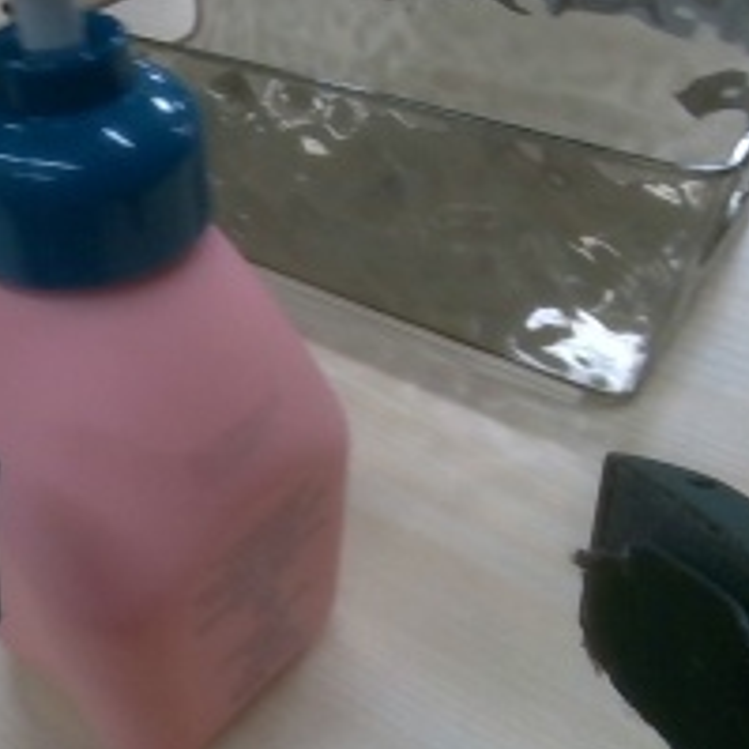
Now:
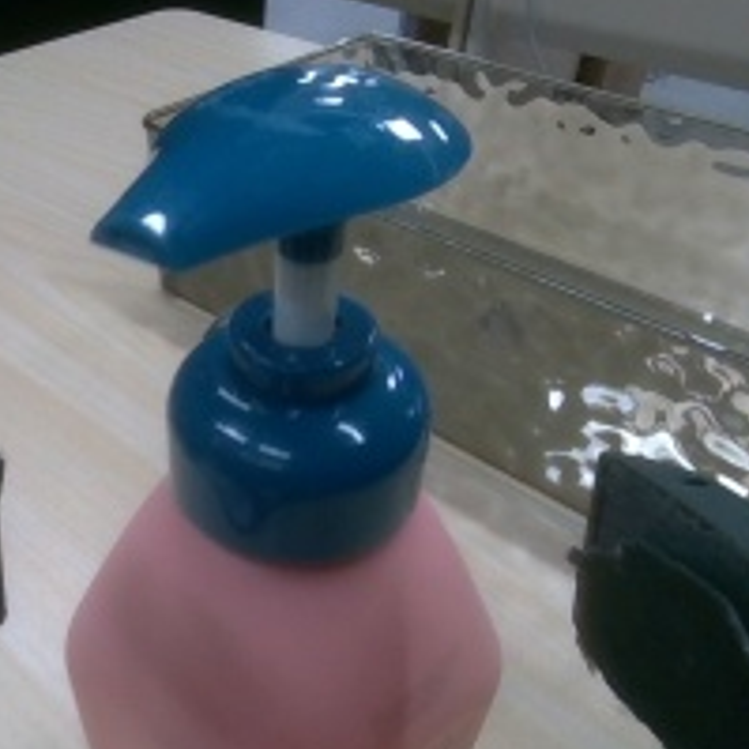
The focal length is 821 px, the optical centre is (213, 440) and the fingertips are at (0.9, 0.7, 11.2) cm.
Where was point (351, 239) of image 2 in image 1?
[220, 90]
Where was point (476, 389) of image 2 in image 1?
[362, 244]
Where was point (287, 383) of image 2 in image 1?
[43, 87]
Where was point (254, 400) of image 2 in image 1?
[19, 118]
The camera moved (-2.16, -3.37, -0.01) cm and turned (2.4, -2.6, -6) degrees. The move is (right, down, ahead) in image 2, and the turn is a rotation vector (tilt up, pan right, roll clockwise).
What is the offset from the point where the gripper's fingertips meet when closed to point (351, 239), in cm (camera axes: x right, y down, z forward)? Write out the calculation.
In image 1: (220, 90)
Lens distortion: small
With the camera's turn undone = (220, 90) rotated by (-2.4, 2.6, 6) degrees = (291, 134)
Disparity in y = 134 - 239 = -105 px
Pixels from centre = 134 - 440 = -306 px
Depth = (focal length * move down - pixels from centre * move ahead) / disparity = (821 * (-3.37) - (-306) * (-0.01)) / (-105) = (-2766.77 - 3.06) / (-105) = -2769.83 / (-105) = 26.4 cm
Right of the camera = (x - centre x) * depth / focal length = (351 - 213) * 26.4 / 821 = 4.4 cm
Down from the camera = (y - centre y) * depth / focal length = (239 - 440) * 26.4 / 821 = -6.5 cm
Offset = (right, down, depth) - fingertips = (4.4, -6.5, 26.4) - (0.9, 0.7, 11.2) = (3.5, -7.2, 15.2) cm
Is that point where the fingertips would close? no
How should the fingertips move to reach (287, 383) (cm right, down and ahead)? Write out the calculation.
In image 1: (43, 87)
Lens distortion: small
With the camera's turn undone = (43, 87) rotated by (-2.4, 2.6, 6) degrees = (119, 116)
Disparity in y = 116 - 383 = -267 px
Pixels from centre = 116 - 440 = -324 px
Depth = (focal length * move down - pixels from centre * move ahead) / disparity = (821 * (-3.37) - (-324) * (-0.01)) / (-267) = (-2766.77 - 3.24) / (-267) = -2770.01 / (-267) = 10.4 cm
Right of the camera = (x - centre x) * depth / focal length = (287 - 213) * 10.4 / 821 = 0.9 cm
Down from the camera = (y - centre y) * depth / focal length = (383 - 440) * 10.4 / 821 = -0.7 cm
Offset = (right, down, depth) - fingertips = (0.9, -0.7, 10.4) - (0.9, 0.7, 11.2) = (0.0, -1.4, -0.8) cm
Is that point where the fingertips would close? maybe
